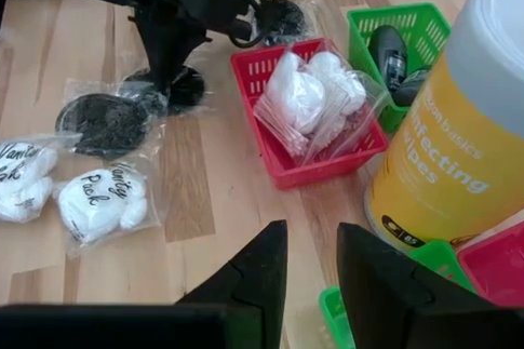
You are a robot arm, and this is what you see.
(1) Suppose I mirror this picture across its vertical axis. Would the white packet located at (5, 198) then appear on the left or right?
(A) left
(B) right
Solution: (B)
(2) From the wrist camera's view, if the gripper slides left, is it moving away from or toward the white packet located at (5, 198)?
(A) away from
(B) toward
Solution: (B)
